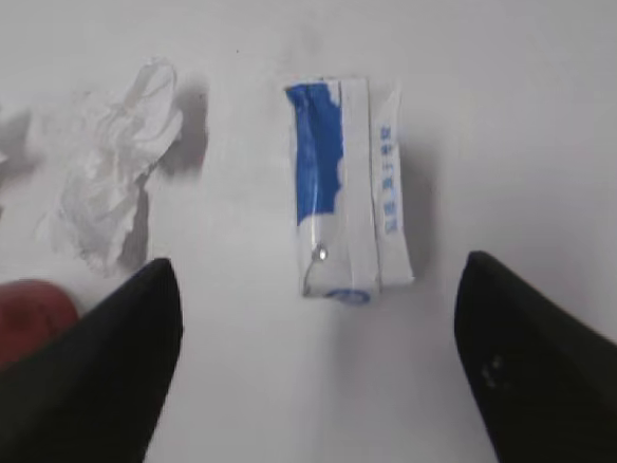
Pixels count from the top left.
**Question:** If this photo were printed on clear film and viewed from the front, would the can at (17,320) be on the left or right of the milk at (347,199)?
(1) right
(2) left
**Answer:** 2

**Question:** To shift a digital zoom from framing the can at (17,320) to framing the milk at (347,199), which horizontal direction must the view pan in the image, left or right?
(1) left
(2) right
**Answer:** 2

